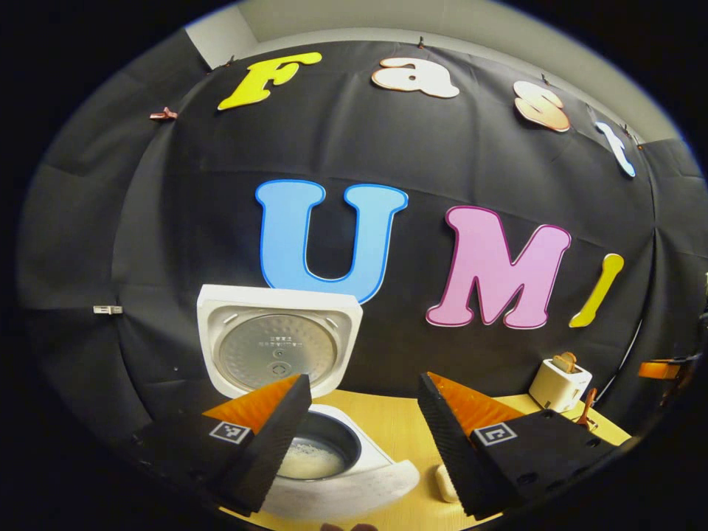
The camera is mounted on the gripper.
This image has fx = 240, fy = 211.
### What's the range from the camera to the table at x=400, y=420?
approximately 50.5 cm

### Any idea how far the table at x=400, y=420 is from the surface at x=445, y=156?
approximately 76.8 cm

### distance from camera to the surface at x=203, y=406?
approximately 57.1 cm

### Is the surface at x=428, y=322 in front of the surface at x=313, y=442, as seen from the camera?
no

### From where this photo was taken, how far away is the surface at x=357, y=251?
approximately 50.2 cm

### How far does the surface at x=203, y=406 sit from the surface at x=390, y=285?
approximately 82.0 cm

